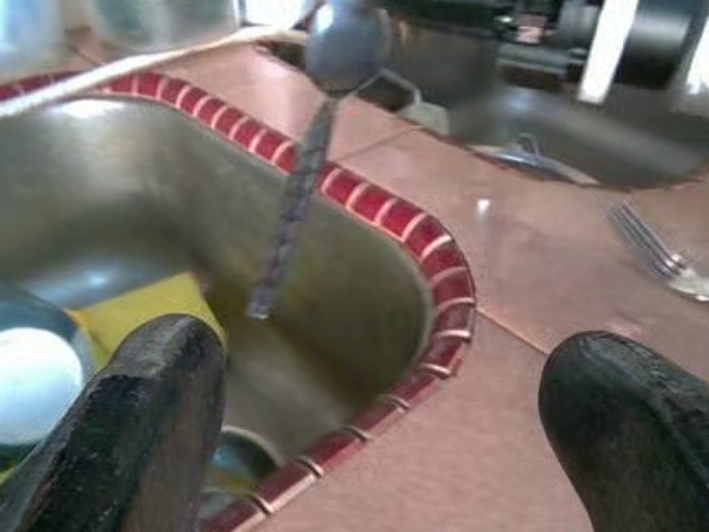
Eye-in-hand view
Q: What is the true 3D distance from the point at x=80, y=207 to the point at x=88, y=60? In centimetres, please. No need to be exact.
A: 10 centimetres
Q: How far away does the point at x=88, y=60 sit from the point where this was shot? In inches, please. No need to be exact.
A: 17 inches
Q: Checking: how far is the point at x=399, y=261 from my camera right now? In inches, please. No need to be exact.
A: 12 inches
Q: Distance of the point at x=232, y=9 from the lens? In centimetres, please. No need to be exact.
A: 46 centimetres
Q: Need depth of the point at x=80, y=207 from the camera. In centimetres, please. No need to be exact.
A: 46 centimetres
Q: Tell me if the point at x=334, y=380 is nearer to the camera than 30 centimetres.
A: No
